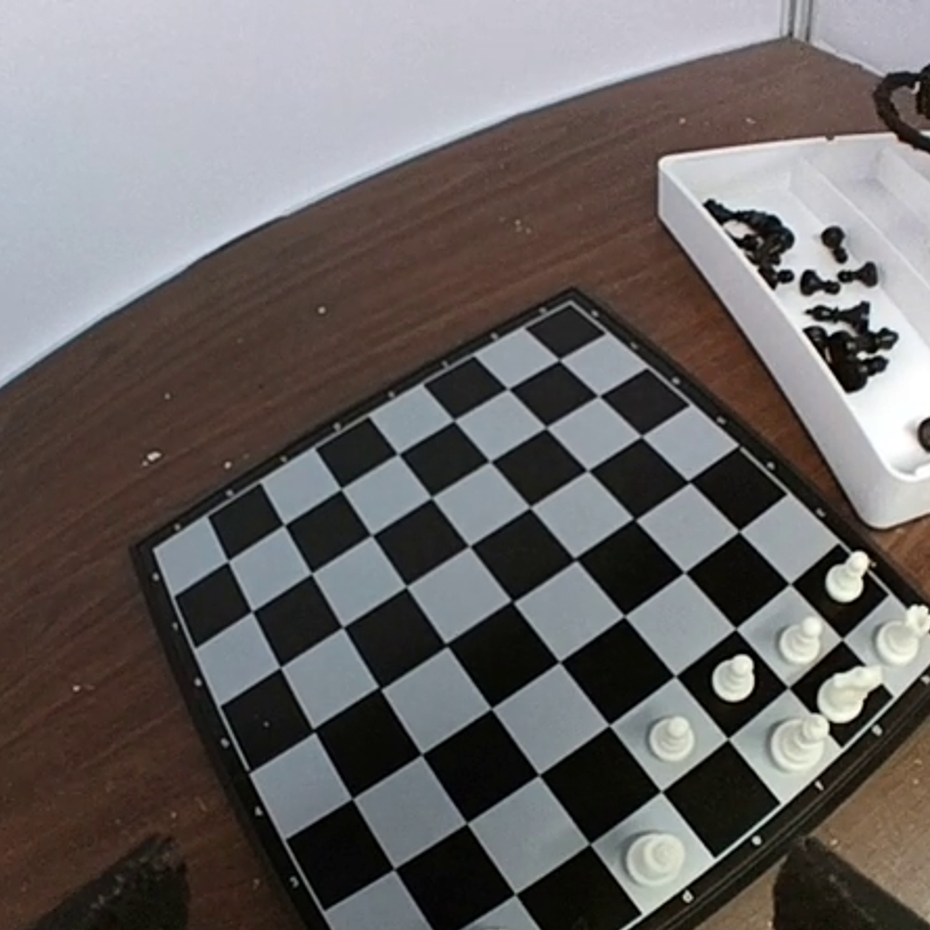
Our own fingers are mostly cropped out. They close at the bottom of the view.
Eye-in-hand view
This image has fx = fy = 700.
- the board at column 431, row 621 left or right of hand: left
- fingertip-to-white pawn at column 901, row 636 lateral offset: right: 16.3 cm
- end effector approach distance the white pawn at column 901, row 636: 13.7 cm
